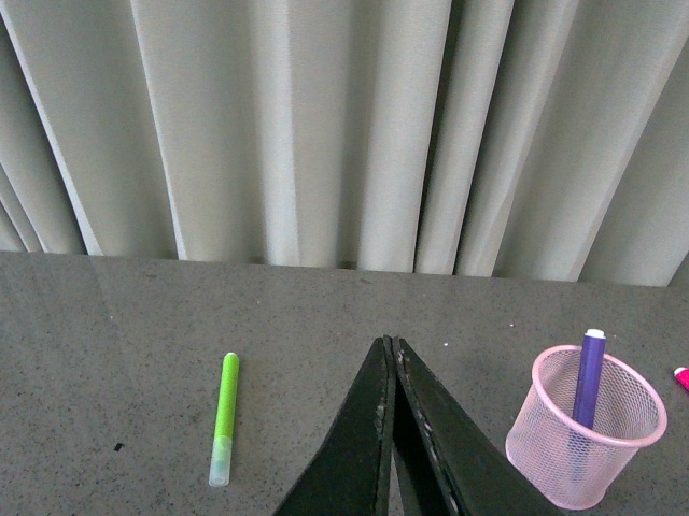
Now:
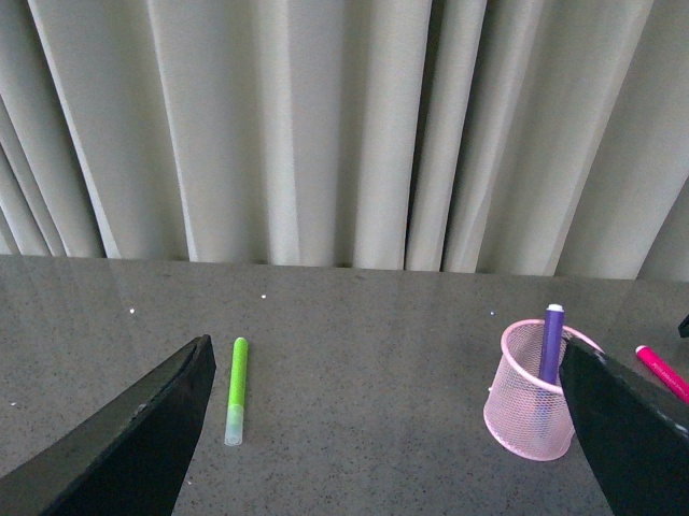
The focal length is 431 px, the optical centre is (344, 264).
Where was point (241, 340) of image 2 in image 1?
[231, 356]
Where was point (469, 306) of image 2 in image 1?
[486, 316]
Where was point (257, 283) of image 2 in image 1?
[252, 286]
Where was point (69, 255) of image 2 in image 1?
[46, 251]
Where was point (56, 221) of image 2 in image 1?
[30, 215]
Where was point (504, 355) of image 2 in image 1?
[534, 386]
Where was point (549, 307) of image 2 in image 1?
[589, 332]
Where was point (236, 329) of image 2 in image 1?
[226, 341]
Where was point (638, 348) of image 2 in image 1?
[678, 370]
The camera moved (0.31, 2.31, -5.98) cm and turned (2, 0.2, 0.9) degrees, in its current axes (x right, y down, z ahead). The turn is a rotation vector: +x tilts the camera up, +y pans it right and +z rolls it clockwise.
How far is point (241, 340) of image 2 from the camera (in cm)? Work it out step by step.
In image 1: (231, 356)
Lens distortion: small
With the camera's turn undone = (231, 356) rotated by (-2, -0.2, -0.9) degrees = (230, 374)
Disparity in y = 374 − 340 = 34 px
Pixels from centre = 374 − 264 = 110 px
Depth = (focal length × move down − pixels from centre × move ahead) / disparity = (431 × 2.31 − 110 × (-5.98)) / 34 = (995.61 − (-657.8)) / 34 = 1653.41 / 34 = 48.6 cm
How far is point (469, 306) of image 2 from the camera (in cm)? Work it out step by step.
In image 1: (486, 316)
Lens distortion: small
With the camera's turn undone = (486, 316) rotated by (-2, -0.2, -0.9) degrees = (486, 329)
Disparity in y = 329 − 306 = 23 px
Pixels from centre = 329 − 264 = 65 px
Depth = (focal length × move down − pixels from centre × move ahead) / disparity = (431 × 2.31 − 65 × (-5.98)) / 23 = (995.61 − (-388.7)) / 23 = 1384.31 / 23 = 60.2 cm
